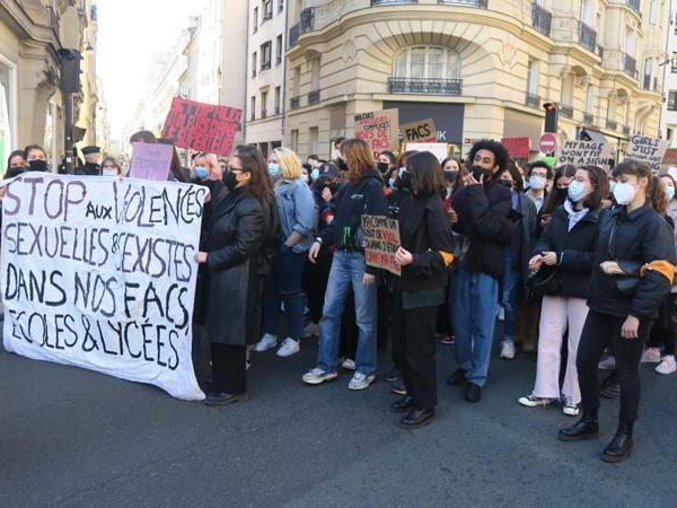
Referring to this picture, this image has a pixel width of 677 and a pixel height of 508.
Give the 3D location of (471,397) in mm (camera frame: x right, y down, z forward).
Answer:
(1061, 1152, 4929)

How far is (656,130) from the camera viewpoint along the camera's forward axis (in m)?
42.3

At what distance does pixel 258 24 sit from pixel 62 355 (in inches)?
1432

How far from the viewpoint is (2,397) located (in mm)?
4850

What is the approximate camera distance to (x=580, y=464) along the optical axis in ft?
12.7

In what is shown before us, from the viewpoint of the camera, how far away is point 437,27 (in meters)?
22.7

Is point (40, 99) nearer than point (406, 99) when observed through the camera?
Yes

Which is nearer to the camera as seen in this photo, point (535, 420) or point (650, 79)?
point (535, 420)

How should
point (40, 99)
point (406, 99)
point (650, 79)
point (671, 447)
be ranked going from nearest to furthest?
1. point (671, 447)
2. point (40, 99)
3. point (406, 99)
4. point (650, 79)

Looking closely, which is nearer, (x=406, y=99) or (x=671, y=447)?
(x=671, y=447)

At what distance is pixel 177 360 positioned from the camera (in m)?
4.86

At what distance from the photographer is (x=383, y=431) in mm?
4329

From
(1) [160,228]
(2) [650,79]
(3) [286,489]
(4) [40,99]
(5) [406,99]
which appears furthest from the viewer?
(2) [650,79]

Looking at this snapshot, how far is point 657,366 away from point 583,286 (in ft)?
7.53

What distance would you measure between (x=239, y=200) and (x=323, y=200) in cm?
285

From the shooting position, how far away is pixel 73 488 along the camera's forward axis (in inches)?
138

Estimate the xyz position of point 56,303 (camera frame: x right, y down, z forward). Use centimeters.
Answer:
(-237, 41, 545)

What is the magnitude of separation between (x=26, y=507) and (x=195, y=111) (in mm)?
4650

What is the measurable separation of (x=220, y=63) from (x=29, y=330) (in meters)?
41.9

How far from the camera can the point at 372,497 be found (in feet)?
11.2

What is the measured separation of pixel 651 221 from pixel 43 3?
1824cm

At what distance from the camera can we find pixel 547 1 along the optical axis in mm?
26226

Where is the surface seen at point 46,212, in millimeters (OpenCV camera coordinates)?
(-2495, -353, 5546)
